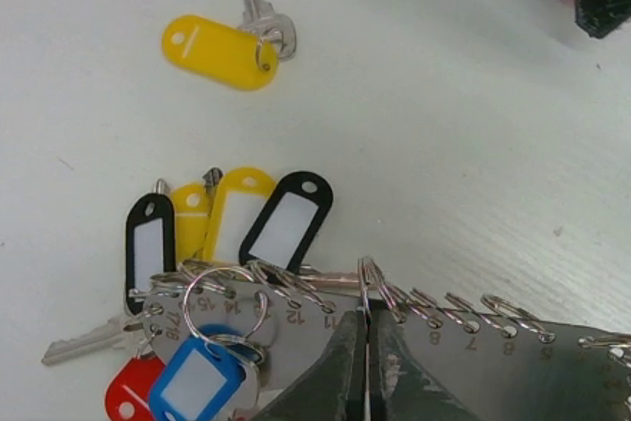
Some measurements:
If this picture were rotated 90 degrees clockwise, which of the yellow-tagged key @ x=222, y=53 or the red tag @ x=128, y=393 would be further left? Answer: The red tag
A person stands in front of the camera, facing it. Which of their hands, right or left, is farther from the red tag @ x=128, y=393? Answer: Left
